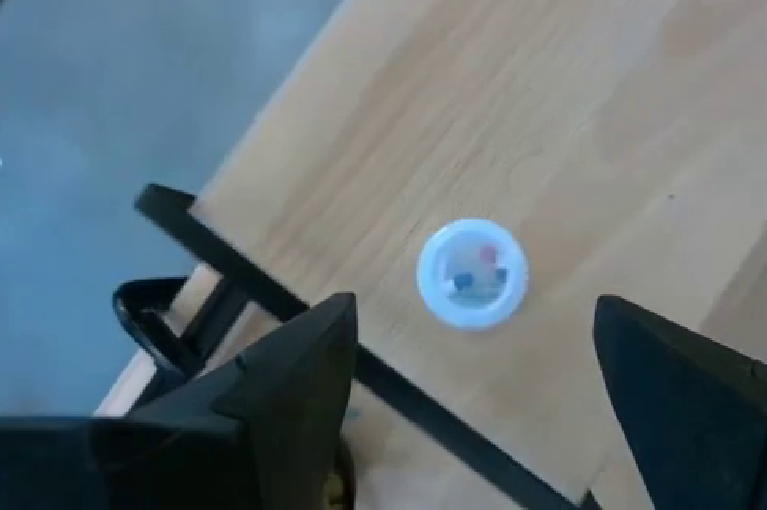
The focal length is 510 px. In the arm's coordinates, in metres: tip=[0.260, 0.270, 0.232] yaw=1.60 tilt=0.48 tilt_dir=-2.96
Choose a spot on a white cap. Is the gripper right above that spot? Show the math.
White cap: pixel (473, 260)
Going straight down, the gripper lands at: (486, 309)
Error right in the picture: about -0.004 m
Error up in the picture: about 0.019 m
Picture right, in the arm's axes = (cos(yaw), sin(yaw)) = (cos(1.60), sin(1.60)) = (-0.029, 1.000)
Picture up, in the arm's axes = (-sin(yaw), cos(yaw)) = (-1.000, -0.029)
Move = error right * picture right + error up * picture up = -0.004 * (-0.029, 1.000) + 0.019 * (-1.000, -0.029) = (-0.019, -0.005) m
New position = tip + move = (0.260, 0.270) + (-0.019, -0.005) = (0.241, 0.265) m
Distance to move = sqrt((-0.019)^2 + (-0.005)^2) = 0.01965 m
Lined up (within 0.02 m)? 0.01965 < 0.02, so yes
